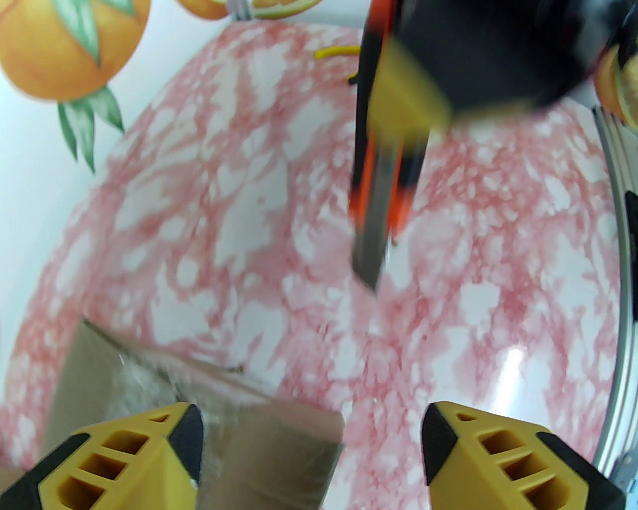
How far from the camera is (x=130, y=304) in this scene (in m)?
0.31

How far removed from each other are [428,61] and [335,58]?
423 mm

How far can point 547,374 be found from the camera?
239 millimetres

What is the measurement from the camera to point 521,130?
1.163ft

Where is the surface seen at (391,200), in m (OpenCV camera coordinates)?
(0.035, -0.025, 0.144)

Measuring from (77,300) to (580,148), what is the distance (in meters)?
0.70

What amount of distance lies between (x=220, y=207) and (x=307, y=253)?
108 mm

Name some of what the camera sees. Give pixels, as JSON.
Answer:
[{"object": "express box", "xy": [268, 449]}]

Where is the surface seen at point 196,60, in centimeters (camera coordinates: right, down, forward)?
(-19.9, -33.9, 47.8)

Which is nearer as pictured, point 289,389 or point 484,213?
point 289,389

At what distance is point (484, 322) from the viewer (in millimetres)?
268

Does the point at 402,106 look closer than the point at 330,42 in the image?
Yes

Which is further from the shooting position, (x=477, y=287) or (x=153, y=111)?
(x=153, y=111)

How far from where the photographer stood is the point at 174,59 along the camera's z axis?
1.520 feet

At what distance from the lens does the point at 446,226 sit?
1.013 feet

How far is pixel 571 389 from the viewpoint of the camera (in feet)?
0.74

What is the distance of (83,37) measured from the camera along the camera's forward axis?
28.2cm
